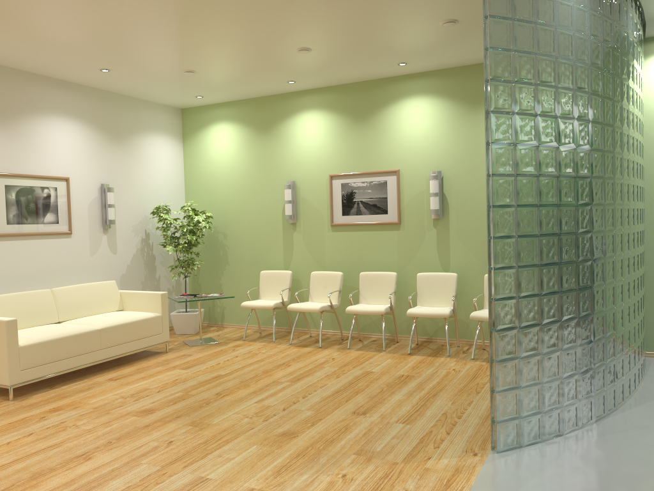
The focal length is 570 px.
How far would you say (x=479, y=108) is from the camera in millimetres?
6706

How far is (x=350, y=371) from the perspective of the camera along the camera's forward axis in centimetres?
582

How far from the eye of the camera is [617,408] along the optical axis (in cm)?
445

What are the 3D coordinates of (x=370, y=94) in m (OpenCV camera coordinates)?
(0.56, -1.95, 7.33)

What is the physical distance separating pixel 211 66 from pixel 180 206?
9.28ft

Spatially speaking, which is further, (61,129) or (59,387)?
(61,129)

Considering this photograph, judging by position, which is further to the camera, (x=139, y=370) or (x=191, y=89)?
(x=191, y=89)

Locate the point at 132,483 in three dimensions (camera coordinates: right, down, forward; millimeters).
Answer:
(-1169, 1430, 3404)

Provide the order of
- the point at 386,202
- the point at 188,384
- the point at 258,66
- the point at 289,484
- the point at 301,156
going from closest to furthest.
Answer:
the point at 289,484
the point at 188,384
the point at 258,66
the point at 386,202
the point at 301,156

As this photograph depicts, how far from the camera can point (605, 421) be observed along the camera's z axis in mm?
4188

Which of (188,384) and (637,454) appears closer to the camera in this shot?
(637,454)

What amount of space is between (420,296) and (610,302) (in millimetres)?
2761

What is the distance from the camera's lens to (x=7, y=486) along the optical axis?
3.41 m

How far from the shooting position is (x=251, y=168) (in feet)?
26.9

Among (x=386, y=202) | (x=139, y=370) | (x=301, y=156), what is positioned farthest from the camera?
(x=301, y=156)

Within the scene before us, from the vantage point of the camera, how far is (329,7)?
15.8 feet

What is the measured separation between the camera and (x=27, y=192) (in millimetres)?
6431

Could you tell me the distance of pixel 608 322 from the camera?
170 inches

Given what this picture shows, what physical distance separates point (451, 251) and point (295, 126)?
2.77 m

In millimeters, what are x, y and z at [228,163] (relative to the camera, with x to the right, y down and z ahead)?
(-1462, -1206, 8391)

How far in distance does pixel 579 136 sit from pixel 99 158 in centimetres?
580

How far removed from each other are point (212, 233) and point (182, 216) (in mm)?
577

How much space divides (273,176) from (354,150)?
50.9 inches
